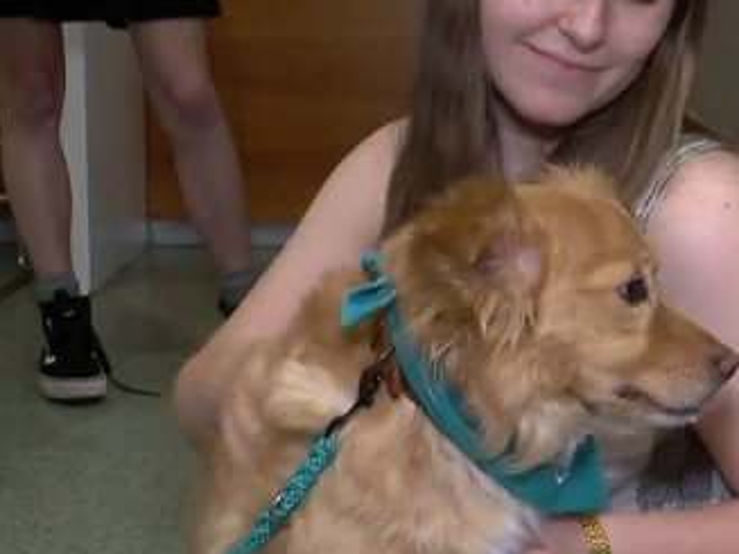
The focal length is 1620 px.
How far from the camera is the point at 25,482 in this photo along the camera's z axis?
250cm

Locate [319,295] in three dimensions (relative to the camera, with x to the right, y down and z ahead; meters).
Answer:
(-0.04, 0.01, 1.26)

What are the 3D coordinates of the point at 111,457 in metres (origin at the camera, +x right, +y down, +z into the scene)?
(-0.42, 0.29, 2.62)

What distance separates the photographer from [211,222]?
10.6 feet

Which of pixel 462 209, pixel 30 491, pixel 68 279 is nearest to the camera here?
pixel 462 209

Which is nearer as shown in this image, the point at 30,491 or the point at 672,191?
the point at 672,191

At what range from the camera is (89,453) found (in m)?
2.65

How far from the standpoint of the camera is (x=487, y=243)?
3.59 ft

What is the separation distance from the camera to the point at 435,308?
110 cm

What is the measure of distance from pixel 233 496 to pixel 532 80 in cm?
41

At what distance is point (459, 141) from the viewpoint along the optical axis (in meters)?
1.37

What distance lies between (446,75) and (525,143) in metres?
0.10

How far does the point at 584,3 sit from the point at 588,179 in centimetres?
14

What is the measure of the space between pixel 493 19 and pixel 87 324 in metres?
1.79

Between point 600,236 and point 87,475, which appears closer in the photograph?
point 600,236

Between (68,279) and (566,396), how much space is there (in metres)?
1.99

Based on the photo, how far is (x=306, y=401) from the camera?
118cm

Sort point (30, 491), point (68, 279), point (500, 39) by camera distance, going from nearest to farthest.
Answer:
point (500, 39) → point (30, 491) → point (68, 279)

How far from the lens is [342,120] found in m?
4.34

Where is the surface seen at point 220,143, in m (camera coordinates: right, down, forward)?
(-0.29, -0.26, 3.14)

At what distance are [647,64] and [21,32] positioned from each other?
5.86 feet

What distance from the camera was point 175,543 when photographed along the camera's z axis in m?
2.23

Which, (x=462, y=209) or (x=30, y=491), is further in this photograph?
(x=30, y=491)
